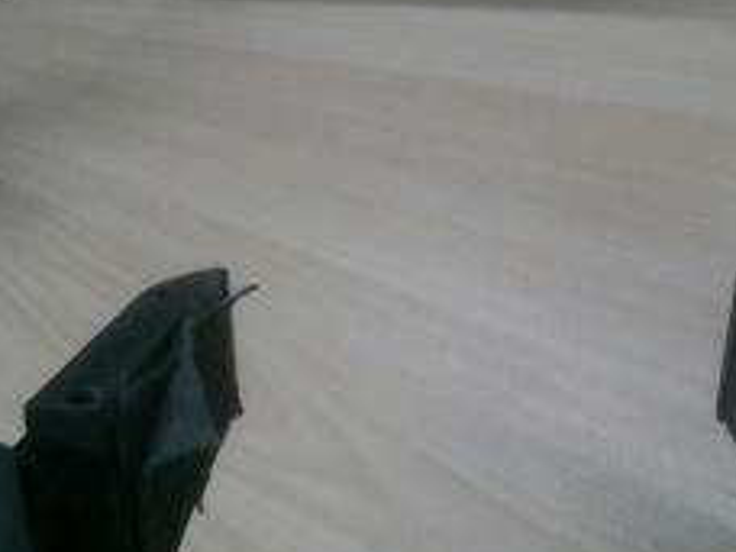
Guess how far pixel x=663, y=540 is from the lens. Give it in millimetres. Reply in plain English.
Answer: Pixel x=663, y=540 has a depth from the camera of 134 millimetres.
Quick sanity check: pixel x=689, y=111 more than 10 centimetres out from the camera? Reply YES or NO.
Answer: YES
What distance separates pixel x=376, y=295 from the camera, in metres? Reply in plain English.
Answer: Pixel x=376, y=295 sits 0.202 metres from the camera.
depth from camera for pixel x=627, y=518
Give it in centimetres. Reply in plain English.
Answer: Pixel x=627, y=518 appears at a camera distance of 13.9 centimetres.
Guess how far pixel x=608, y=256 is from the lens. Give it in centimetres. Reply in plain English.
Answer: The range from the camera to pixel x=608, y=256 is 17.6 centimetres.
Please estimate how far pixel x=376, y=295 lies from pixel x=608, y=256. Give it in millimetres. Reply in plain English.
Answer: Pixel x=608, y=256 lies at a distance from pixel x=376, y=295 of about 65 millimetres.
